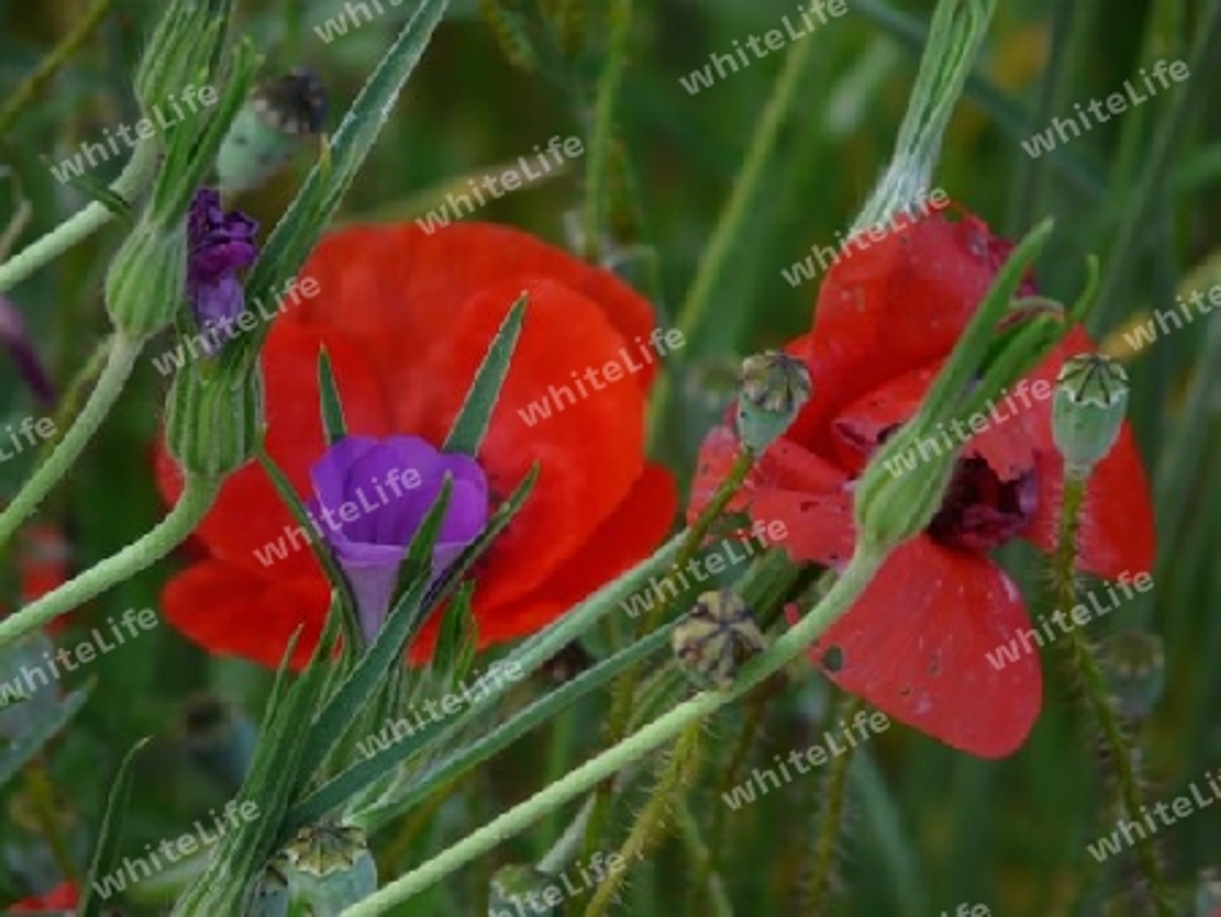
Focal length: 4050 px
1. Looking at the red poppy flower seen at (980, 503), how wide is it (inches)?
2.7
2. how wide would u say the poppy petal seen at (940, 649) is
In inches, please.
1.1
3. How wide do my fingers need to spread to hold the purple flower seen at (392, 511) (inches)?
0.8
4. What's the real length of the green seed capsule seen at (269, 128), longest dimension (inches)?
0.8
